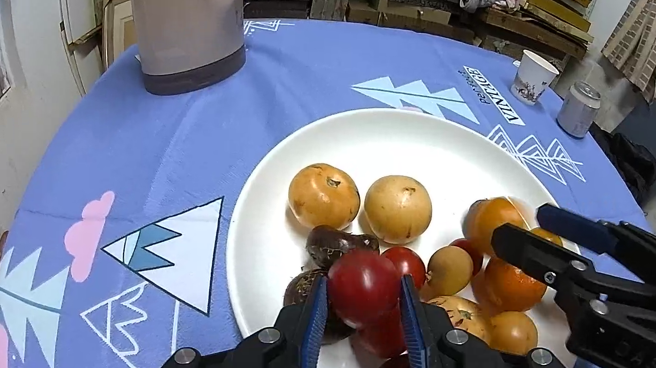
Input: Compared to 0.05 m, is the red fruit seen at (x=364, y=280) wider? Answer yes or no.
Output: no
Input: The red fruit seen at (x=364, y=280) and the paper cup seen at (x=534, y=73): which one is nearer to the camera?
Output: the red fruit
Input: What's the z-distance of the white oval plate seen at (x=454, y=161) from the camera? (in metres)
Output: approximately 0.25 m
